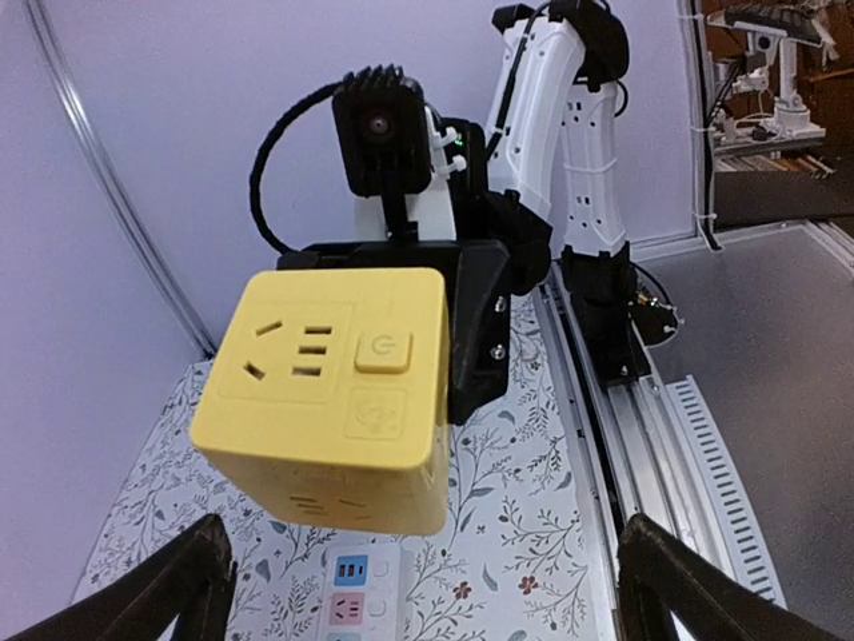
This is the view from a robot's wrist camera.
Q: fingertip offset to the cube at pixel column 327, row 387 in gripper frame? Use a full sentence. Travel 2.3 centimeters to the left, 2.8 centimeters up and 2.4 centimeters forward.
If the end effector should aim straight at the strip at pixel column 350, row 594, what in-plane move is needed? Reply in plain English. 7.1 centimeters to the left and 31.3 centimeters down in the gripper's own frame.
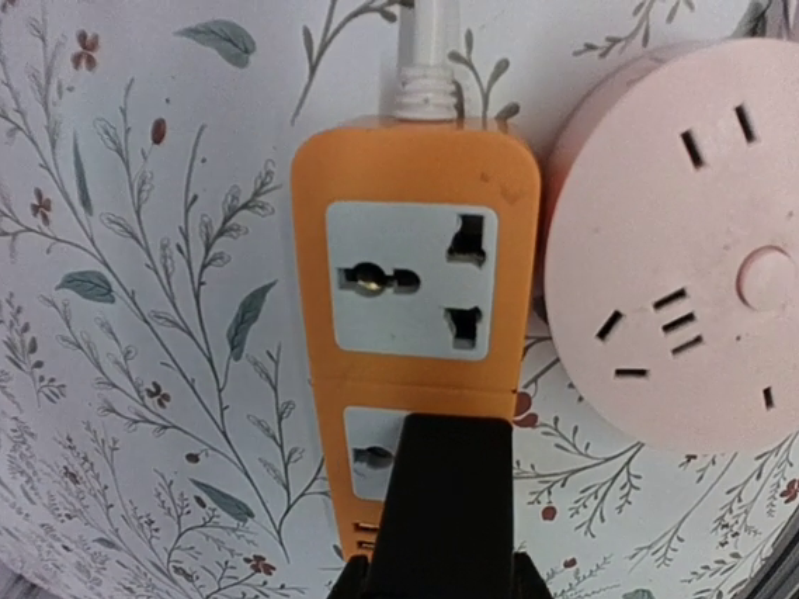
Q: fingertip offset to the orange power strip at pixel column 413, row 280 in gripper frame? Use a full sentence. Travel 0.5 centimeters to the left, 5.5 centimeters up and 3.0 centimeters forward.
